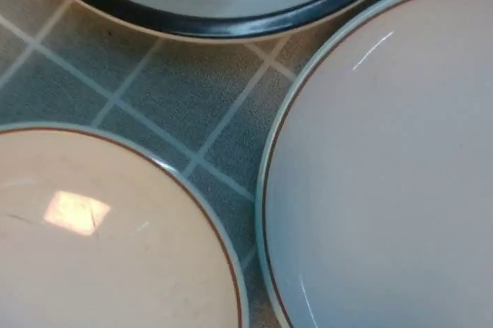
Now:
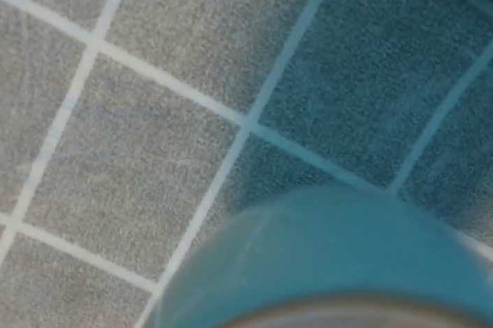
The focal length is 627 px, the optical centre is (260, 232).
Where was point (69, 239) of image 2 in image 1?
out of view
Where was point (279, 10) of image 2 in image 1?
out of view
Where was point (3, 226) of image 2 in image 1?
out of view
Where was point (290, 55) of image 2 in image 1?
out of view
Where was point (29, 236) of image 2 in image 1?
out of view
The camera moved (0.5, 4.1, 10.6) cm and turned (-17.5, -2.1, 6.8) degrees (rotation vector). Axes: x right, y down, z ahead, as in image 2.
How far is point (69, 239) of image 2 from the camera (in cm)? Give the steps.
Same point in image 1: out of view, so can't triangulate
Depth ≈ 15.3 cm
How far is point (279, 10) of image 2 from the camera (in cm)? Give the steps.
Same point in image 1: out of view, so can't triangulate
Depth ≈ 13.8 cm
